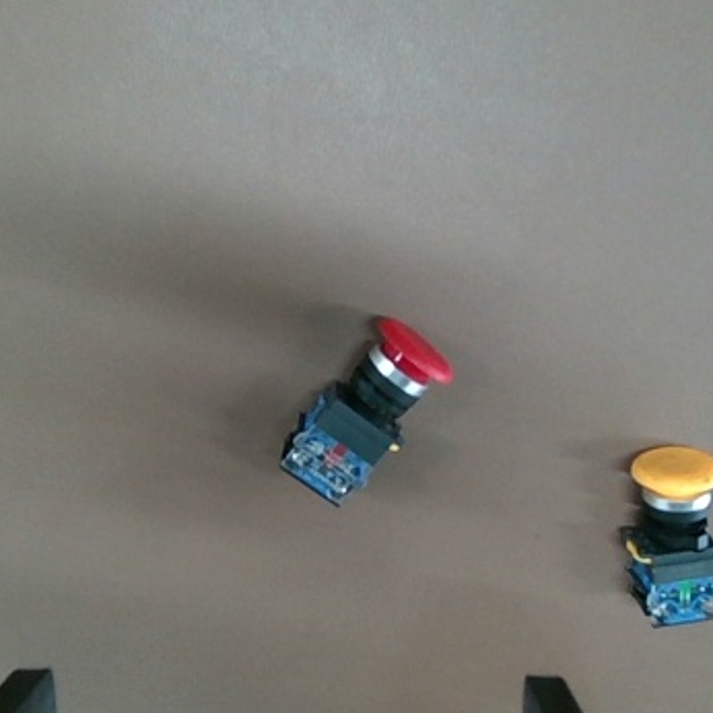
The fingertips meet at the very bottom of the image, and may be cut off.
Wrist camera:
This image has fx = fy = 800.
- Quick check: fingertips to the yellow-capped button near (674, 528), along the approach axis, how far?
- Approx. 19.7 centimeters
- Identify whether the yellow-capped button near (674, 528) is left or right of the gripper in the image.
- Right
